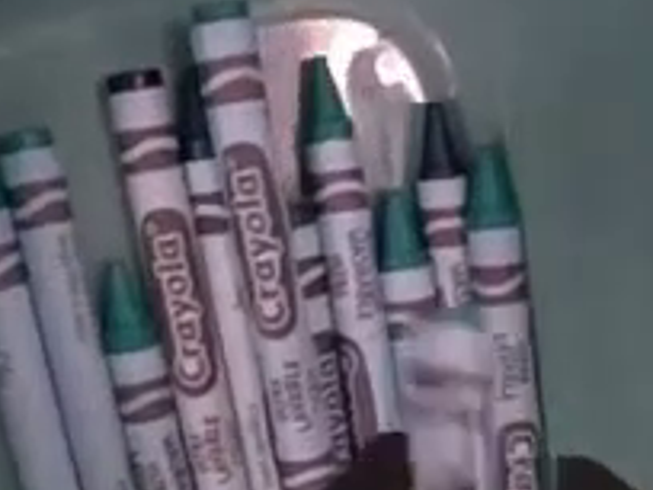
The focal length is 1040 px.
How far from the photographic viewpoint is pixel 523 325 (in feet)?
0.556

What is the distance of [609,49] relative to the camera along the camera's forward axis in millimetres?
132

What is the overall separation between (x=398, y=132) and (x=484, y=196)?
0.017m

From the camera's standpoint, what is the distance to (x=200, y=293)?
16.1cm

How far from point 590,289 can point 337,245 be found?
39 millimetres

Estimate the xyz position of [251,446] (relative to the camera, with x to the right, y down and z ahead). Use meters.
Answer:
(-0.012, 0.032, 0.164)

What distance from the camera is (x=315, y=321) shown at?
0.164m

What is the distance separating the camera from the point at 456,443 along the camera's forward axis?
17.0 cm

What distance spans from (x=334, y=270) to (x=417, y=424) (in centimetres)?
2.9

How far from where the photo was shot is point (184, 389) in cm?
16.0

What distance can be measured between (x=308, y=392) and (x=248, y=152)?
1.51 inches

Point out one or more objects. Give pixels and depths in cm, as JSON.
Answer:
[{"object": "blurred grey-blue crayon", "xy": [449, 401], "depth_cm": 17.0}]

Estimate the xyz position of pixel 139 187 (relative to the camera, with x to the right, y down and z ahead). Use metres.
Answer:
(-0.027, -0.008, 0.156)

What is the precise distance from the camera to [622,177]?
138 millimetres

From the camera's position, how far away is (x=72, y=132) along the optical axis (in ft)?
0.508
